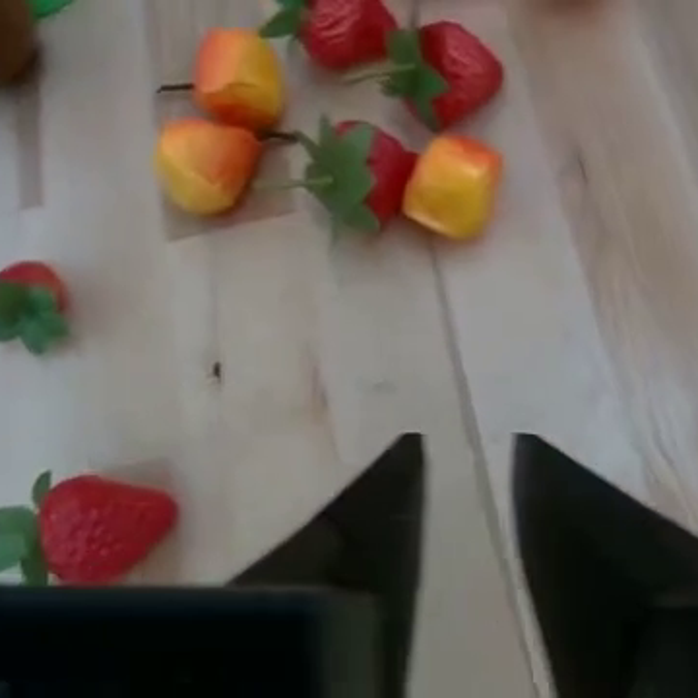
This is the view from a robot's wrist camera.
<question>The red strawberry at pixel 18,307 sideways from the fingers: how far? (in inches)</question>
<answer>left: 5.3 inches</answer>
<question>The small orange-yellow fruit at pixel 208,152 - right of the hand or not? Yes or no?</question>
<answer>no</answer>
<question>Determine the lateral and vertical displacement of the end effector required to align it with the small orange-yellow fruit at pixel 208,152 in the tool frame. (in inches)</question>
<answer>left: 2.9 inches, up: 1.8 inches</answer>
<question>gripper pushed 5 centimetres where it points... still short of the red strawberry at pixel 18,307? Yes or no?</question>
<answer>yes</answer>
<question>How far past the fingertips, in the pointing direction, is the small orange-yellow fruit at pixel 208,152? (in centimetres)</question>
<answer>11.0 centimetres</answer>
